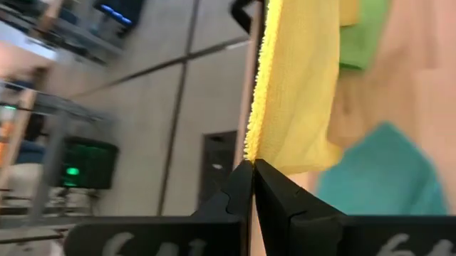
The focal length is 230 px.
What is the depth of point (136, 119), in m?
2.367
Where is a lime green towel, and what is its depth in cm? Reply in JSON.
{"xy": [360, 35], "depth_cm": 33.2}
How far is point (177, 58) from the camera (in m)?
2.158
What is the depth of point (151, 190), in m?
1.955
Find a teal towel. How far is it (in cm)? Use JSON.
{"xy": [382, 182], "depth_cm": 28.6}
